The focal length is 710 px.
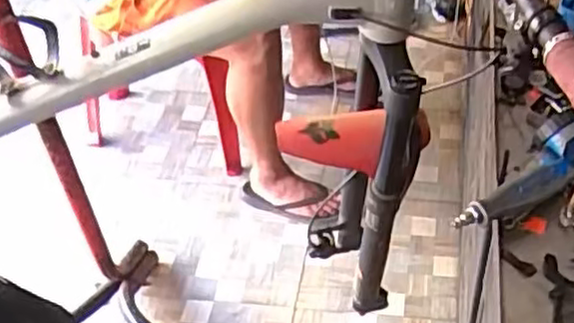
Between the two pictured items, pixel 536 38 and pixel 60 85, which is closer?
pixel 536 38

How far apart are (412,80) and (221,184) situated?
47.94 inches

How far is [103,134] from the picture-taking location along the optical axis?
220.3 centimetres

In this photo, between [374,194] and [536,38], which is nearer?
[536,38]

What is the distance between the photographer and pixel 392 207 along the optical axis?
95.0 centimetres

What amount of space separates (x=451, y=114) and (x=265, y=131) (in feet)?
2.205

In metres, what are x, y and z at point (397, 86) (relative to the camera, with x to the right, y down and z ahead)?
(0.128, -0.085, 0.818)

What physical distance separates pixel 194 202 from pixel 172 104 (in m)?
0.418

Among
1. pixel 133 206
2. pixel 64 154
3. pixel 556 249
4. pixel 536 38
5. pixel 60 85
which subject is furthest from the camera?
pixel 133 206

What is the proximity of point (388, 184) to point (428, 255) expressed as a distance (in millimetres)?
856

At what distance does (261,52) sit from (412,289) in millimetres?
655

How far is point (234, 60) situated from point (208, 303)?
0.561 m

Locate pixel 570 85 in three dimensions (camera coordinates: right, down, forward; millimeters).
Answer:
(207, -56, 507)

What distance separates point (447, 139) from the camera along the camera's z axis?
6.670 feet

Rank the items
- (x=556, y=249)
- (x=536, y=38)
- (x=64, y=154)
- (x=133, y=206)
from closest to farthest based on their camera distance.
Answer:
(x=536, y=38)
(x=556, y=249)
(x=64, y=154)
(x=133, y=206)

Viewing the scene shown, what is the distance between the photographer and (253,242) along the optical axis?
1.822 metres

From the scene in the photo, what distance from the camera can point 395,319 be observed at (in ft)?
5.383

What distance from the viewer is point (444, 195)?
1920 mm

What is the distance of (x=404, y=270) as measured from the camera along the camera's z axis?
1.736m

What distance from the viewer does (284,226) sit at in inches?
73.34

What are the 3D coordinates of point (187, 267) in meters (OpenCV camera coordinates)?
(-0.240, 0.262, 1.784)

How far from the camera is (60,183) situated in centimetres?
137.7

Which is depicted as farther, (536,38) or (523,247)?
(523,247)
